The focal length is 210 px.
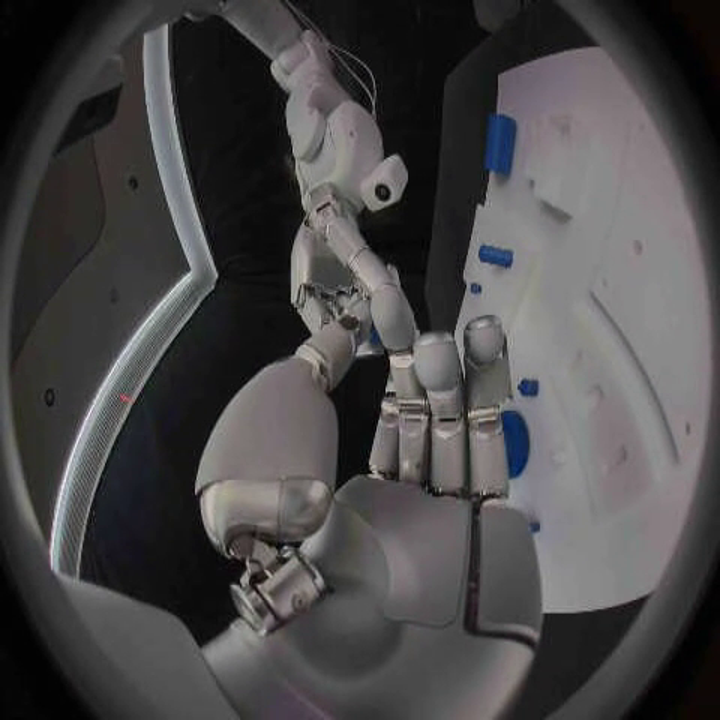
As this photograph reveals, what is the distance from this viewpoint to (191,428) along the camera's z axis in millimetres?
808

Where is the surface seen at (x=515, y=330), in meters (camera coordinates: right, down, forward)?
(0.171, -0.028, 0.190)

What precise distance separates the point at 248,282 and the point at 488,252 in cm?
155.8

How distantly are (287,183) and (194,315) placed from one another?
1041 mm

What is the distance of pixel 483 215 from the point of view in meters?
0.23

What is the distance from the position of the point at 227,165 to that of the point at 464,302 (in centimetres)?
139.7

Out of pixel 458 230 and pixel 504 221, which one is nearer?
pixel 504 221

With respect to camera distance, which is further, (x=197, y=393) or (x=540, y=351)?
(x=197, y=393)

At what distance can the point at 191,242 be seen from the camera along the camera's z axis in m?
1.07

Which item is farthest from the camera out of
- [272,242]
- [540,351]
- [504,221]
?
[272,242]

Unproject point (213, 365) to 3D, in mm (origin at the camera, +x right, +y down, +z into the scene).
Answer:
(-872, 19, 991)

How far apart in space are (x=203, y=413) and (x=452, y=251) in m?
1.21

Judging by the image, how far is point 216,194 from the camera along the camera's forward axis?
95.9cm

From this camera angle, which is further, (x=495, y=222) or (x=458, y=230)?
(x=458, y=230)

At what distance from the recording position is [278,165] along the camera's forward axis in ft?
2.72

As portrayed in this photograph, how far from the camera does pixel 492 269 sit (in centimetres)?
21.8

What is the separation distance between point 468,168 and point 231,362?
47.47 inches

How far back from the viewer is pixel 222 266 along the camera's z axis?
52.59 inches

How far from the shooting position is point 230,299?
125.6 centimetres

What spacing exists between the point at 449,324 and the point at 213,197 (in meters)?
1.55

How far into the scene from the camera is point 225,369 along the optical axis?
96.9cm

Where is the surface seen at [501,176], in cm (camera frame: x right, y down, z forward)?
(17.8, -19.2, 18.3)

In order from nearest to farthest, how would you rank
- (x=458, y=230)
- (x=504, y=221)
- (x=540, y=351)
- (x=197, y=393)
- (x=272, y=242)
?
(x=540, y=351) → (x=504, y=221) → (x=458, y=230) → (x=197, y=393) → (x=272, y=242)
